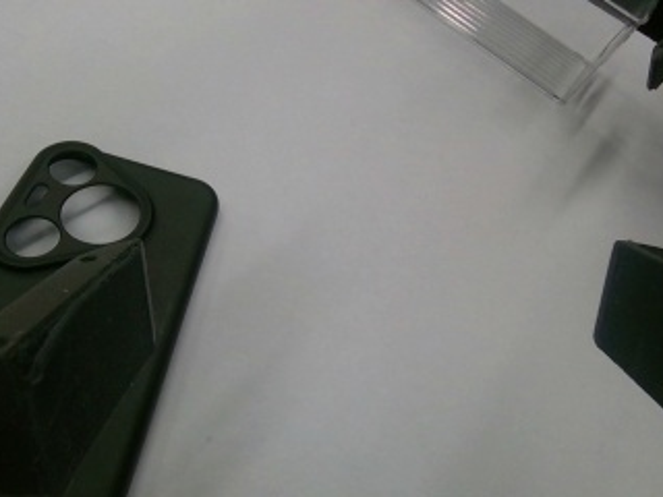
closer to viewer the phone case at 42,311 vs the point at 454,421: phone case at 42,311
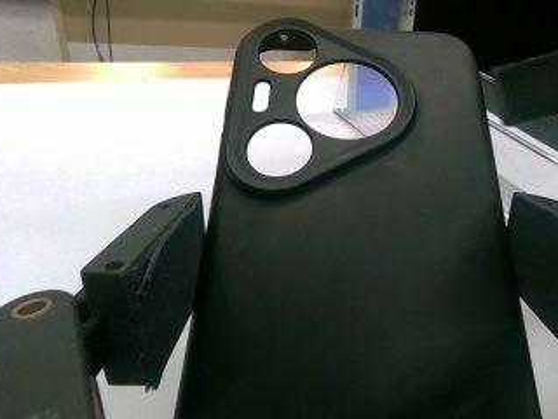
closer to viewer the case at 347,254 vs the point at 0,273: case at 347,254
